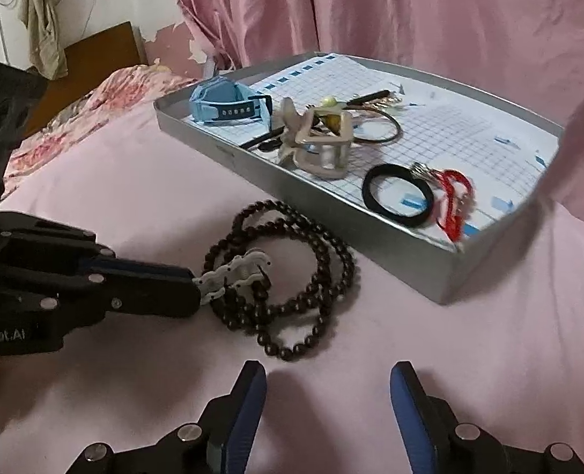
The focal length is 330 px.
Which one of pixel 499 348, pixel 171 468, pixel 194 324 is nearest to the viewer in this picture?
pixel 171 468

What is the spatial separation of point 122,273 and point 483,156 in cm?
26.0

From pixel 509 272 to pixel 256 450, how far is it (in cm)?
14.8

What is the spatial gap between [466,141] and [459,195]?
3.32 inches

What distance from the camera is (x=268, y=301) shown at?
0.151 m

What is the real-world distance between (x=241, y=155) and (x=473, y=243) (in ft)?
0.477

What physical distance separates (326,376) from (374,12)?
875mm

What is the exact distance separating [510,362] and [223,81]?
33.5 cm

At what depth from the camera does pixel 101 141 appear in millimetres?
363

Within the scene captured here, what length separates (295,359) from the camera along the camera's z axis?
0.127 m

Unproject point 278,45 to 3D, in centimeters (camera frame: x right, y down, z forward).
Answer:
(-5.0, -51.5, 77.4)

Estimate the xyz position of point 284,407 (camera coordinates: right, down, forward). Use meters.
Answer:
(-0.004, 0.064, 0.112)

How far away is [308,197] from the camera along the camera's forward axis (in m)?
0.171

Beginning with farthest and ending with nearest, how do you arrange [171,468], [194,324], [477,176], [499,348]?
[477,176]
[194,324]
[499,348]
[171,468]

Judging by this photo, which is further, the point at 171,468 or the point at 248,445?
the point at 248,445

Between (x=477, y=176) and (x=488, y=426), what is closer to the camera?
(x=488, y=426)

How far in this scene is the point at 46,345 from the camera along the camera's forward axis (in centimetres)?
8.9

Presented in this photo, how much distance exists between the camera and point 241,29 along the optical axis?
74.5 cm

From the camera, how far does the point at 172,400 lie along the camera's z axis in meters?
0.118

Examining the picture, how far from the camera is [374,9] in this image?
681 millimetres

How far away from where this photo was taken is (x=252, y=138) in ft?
0.922

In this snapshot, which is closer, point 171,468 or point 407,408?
point 171,468

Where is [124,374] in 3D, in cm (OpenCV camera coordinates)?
(-8.0, 6.0, 12.9)
